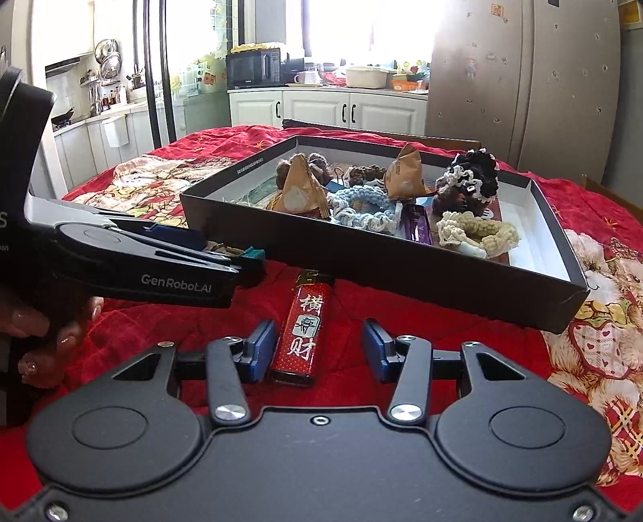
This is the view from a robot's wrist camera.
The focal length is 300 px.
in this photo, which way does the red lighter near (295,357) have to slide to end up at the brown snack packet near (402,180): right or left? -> Right.
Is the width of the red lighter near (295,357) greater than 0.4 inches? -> Yes.
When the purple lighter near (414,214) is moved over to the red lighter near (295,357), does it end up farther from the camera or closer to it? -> Closer.
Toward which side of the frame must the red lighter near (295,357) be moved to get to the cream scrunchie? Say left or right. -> Right.
